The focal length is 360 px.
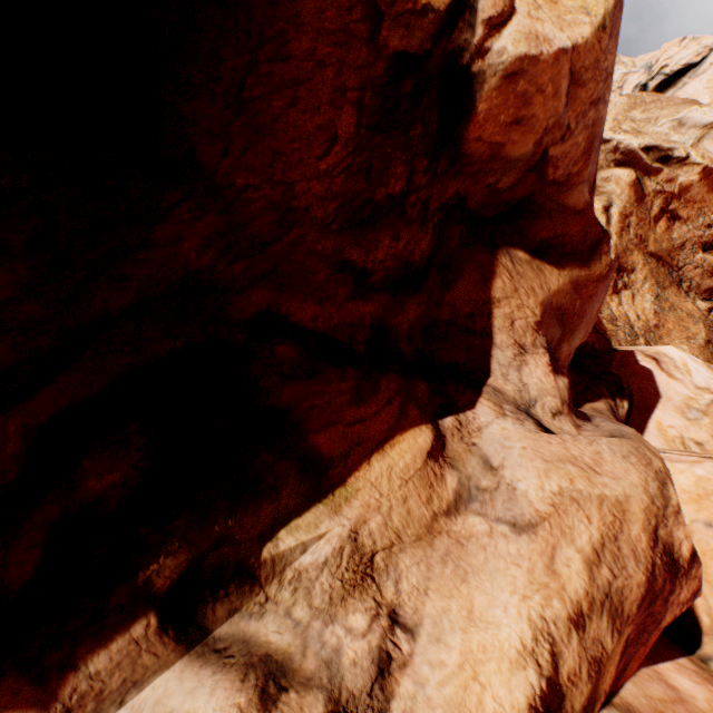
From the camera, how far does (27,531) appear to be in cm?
232

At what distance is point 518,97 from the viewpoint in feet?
13.7

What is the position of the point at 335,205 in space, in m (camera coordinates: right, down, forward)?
(-0.22, -1.63, 3.85)

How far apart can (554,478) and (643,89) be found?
115 meters

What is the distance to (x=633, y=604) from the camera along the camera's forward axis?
3.28 metres

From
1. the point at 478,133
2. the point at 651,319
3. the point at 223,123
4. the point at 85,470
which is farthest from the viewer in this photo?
the point at 651,319

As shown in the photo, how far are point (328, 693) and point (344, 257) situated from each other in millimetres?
3742

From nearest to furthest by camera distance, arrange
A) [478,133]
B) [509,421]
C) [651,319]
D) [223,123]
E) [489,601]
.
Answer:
[489,601] < [223,123] < [509,421] < [478,133] < [651,319]

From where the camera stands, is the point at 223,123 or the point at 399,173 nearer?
the point at 223,123

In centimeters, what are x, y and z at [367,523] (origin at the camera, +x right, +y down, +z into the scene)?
(9, 140, 299)

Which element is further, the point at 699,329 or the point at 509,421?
the point at 699,329

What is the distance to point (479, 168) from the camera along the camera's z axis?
178 inches

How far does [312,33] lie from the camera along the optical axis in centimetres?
329

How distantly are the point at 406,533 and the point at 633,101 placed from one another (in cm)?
3641

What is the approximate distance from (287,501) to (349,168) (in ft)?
11.0

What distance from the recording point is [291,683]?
7.76ft

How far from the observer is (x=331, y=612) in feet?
8.54

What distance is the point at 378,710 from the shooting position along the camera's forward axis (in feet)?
7.92

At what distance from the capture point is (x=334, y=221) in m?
3.91

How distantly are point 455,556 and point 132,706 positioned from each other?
2.56 meters

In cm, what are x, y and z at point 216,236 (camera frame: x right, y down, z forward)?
(-133, -114, 339)

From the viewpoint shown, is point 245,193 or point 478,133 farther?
point 478,133

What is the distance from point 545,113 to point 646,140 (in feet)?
51.0
